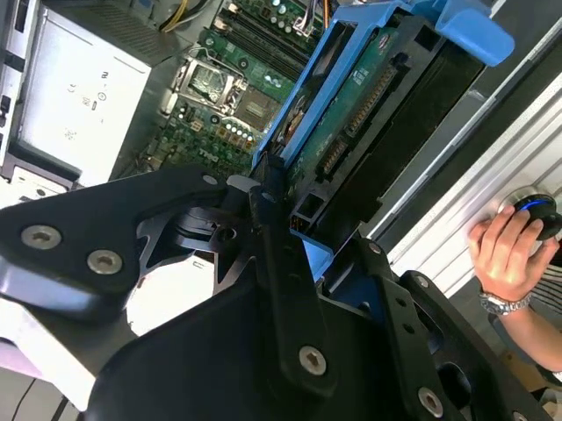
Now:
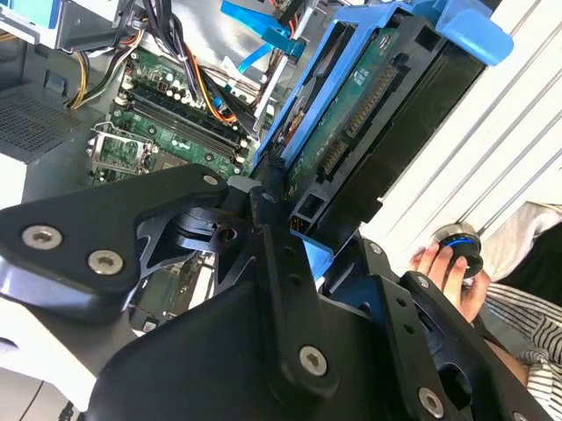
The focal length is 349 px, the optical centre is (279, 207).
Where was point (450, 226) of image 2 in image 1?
[523, 189]
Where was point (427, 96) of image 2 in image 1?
moved
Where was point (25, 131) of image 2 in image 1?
[135, 39]
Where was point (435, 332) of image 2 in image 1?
on the gripper
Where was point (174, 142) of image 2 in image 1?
[267, 78]
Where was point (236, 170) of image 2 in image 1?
hidden
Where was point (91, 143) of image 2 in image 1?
[182, 70]
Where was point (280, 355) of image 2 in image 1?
on the gripper
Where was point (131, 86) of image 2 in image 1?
[235, 8]
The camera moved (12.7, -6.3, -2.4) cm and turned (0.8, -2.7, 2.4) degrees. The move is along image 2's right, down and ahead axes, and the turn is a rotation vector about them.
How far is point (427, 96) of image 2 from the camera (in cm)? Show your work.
Same point in image 1: it moved, so can't triangulate
Estimated depth ≈ 10.1 cm
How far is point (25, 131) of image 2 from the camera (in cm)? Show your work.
Same point in image 1: (135, 39)
Lens distortion: small
Corrected for the turn = (135, 39) rotated by (-0.8, 2.7, -2.4) degrees = (148, 54)
Parallax in x = 148 - 25 = 123 px
Pixels from centre = 148 - 279 = -131 px
Depth = (focal length · move right - pixels from centre · move ahead) / parallax = (349 · 12.7 - (-131) · (-2.4)) / 123 = (4432.3 - 314.4) / 123 = 4117.9 / 123 = 33.5 cm
